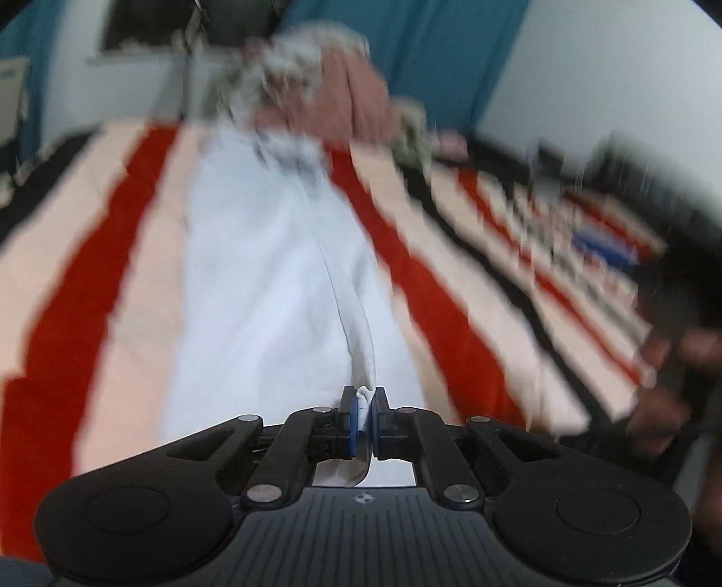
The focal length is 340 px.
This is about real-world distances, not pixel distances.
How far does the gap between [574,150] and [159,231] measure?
1.876 metres

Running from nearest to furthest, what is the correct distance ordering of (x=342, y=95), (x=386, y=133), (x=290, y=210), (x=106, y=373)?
(x=106, y=373)
(x=290, y=210)
(x=342, y=95)
(x=386, y=133)

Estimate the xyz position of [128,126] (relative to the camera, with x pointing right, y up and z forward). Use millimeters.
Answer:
(-515, 410, 508)

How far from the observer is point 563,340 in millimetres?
461

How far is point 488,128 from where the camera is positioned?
1876mm

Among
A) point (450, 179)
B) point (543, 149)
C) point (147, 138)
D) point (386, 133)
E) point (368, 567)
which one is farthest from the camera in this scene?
point (543, 149)

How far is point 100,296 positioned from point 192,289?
0.305ft

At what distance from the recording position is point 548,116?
4.819ft

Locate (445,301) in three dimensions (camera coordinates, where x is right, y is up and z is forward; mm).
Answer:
(101, 17, 415)

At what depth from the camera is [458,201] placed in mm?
786

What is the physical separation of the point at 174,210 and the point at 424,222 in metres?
0.446

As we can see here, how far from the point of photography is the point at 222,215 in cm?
37.5

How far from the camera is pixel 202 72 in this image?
1.177 meters

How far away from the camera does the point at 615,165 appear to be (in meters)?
1.103

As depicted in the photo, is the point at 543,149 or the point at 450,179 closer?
the point at 450,179

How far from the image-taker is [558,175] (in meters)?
1.490

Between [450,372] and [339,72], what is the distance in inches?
49.18

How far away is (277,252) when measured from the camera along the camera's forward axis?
35.0 cm

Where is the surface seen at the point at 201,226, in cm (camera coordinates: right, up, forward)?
(-18.9, 10.2, 34.8)

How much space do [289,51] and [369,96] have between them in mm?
395

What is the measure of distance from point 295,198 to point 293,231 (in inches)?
4.03

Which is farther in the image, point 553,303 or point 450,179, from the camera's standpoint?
point 450,179

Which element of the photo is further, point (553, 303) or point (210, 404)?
point (553, 303)
